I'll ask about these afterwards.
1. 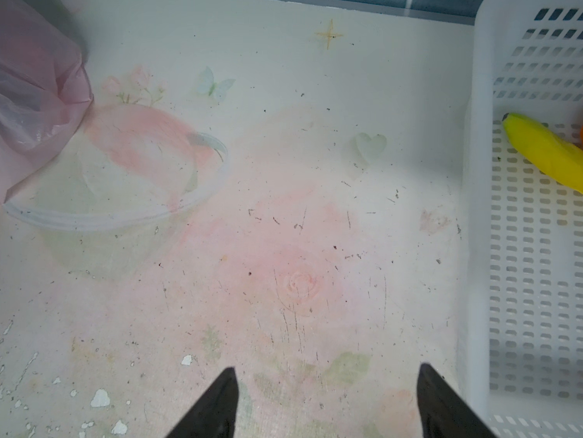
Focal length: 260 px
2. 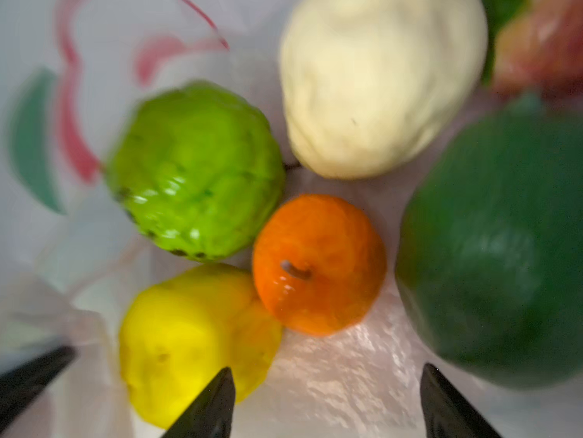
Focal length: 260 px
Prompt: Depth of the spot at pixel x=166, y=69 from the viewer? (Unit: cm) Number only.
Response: 20.6

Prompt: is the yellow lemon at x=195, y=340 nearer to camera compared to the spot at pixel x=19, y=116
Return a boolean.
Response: true

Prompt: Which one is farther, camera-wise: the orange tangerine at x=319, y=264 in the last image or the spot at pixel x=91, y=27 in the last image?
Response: spot at pixel x=91, y=27 in the last image

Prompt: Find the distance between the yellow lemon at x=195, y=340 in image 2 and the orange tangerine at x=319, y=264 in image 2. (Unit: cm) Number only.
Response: 5.8

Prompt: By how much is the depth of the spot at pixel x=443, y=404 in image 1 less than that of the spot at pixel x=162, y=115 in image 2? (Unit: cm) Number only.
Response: 4.7

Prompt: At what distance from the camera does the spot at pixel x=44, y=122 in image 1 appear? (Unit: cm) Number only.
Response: 35.2

